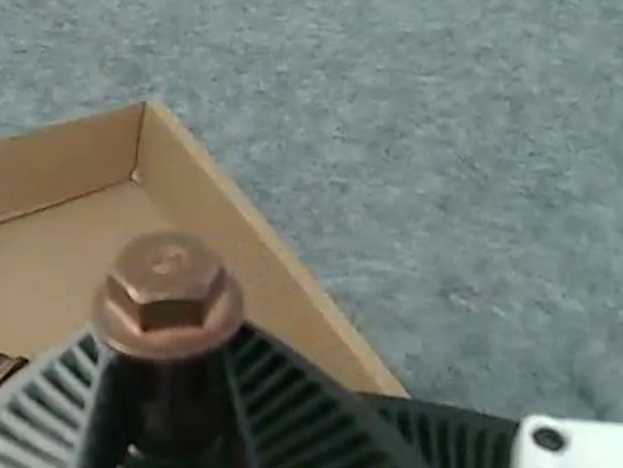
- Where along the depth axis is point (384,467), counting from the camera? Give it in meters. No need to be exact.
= 0.09
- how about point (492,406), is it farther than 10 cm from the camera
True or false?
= true
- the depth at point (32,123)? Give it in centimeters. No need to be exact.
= 30
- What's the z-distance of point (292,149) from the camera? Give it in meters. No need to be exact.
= 0.31
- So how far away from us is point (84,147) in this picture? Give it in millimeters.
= 268
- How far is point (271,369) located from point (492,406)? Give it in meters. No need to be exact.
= 0.17
